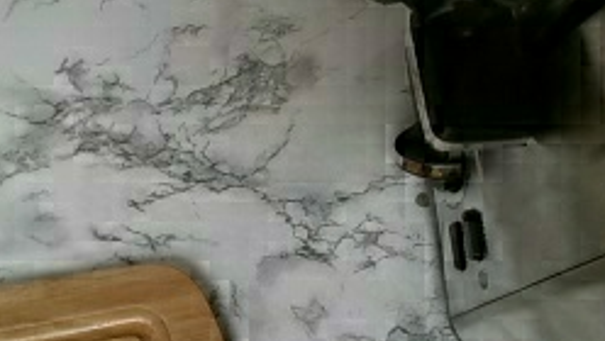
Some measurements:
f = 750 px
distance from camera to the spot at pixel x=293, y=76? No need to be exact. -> 31 centimeters
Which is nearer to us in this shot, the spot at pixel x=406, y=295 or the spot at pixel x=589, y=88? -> The spot at pixel x=589, y=88
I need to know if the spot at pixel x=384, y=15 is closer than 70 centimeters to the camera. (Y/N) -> Y
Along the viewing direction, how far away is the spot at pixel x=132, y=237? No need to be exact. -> 28 centimeters
